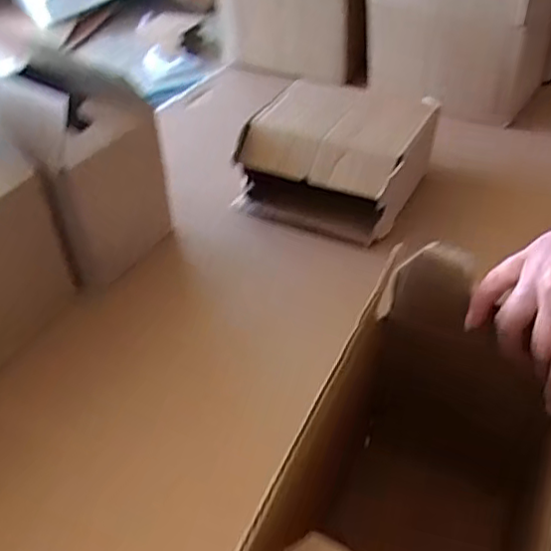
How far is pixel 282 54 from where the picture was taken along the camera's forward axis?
1169 millimetres

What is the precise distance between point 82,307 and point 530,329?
482 millimetres

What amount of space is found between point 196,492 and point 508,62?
0.75 meters

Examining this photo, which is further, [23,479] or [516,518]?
[23,479]

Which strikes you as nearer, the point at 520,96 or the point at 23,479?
the point at 23,479

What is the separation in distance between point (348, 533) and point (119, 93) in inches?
18.85

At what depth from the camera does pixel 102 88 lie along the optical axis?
2.218 ft

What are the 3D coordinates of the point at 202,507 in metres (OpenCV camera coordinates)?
(-0.078, 0.251, 0.718)

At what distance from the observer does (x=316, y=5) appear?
1.02 m

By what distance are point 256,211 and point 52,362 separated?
288mm

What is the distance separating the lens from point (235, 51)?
122.0cm

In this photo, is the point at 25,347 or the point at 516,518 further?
the point at 25,347

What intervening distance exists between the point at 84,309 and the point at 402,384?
36.6 cm

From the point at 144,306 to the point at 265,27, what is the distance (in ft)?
2.08

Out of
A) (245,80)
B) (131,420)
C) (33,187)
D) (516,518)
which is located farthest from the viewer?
(245,80)

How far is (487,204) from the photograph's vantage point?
90.9 cm

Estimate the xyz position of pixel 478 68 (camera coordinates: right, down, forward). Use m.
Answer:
(0.314, -0.320, 0.958)

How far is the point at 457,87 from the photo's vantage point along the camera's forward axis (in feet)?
3.31

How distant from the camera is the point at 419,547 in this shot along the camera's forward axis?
485mm

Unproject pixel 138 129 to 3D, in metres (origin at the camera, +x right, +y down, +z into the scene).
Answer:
(-0.145, -0.156, 0.688)

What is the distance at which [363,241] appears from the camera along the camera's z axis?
0.73m

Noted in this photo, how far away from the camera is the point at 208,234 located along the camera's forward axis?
761 millimetres

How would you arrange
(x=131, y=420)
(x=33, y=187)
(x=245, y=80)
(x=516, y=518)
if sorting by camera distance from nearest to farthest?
1. (x=516, y=518)
2. (x=33, y=187)
3. (x=131, y=420)
4. (x=245, y=80)
